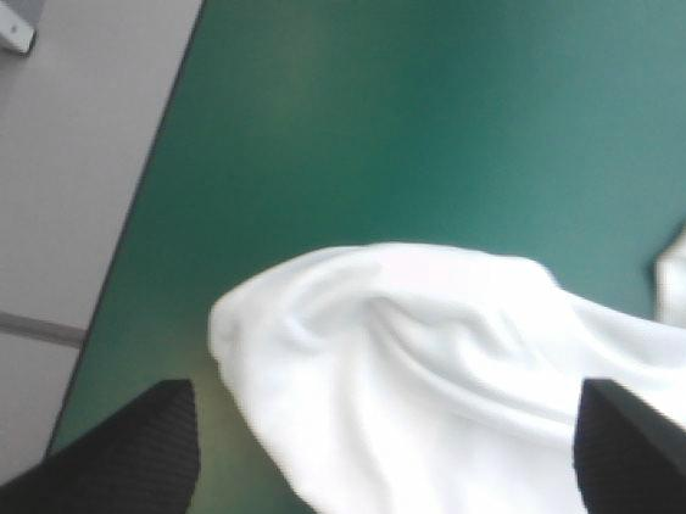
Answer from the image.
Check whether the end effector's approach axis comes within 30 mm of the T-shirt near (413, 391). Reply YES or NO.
NO
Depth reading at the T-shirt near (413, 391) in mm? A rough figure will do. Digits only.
275
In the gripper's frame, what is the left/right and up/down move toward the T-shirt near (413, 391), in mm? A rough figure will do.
right 13 and down 81
